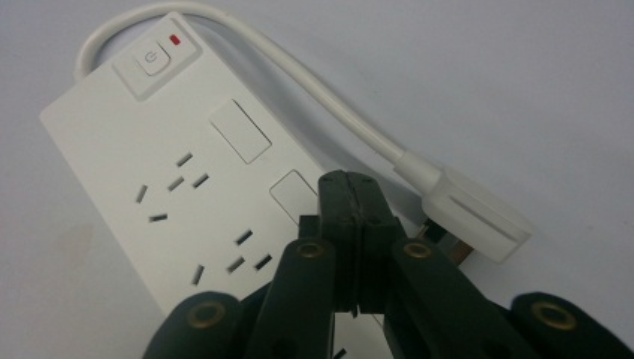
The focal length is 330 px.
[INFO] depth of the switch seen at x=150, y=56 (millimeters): 150
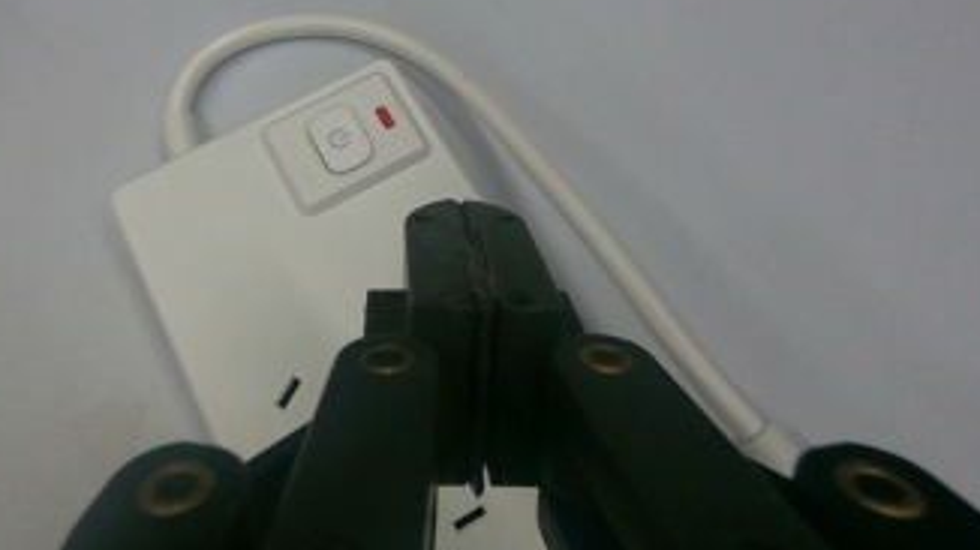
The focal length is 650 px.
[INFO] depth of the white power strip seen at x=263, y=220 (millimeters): 166
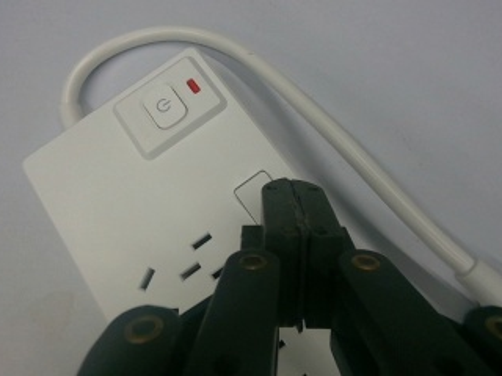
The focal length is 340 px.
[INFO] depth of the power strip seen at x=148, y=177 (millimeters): 126
